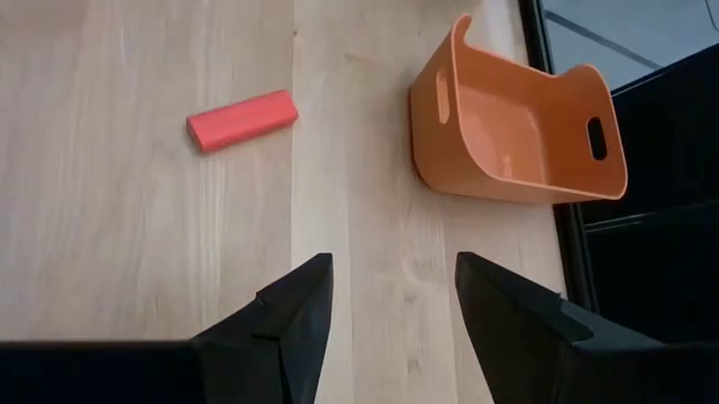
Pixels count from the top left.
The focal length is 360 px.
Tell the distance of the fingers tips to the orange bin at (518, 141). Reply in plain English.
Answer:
About 345 millimetres.
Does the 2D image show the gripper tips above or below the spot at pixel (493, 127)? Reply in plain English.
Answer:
In the 2D image, the gripper tips are below the spot at pixel (493, 127).
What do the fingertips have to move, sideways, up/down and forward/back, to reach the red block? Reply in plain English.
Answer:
Travel 96 millimetres left, 20 millimetres up and 162 millimetres forward.
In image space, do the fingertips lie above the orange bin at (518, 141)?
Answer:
No.
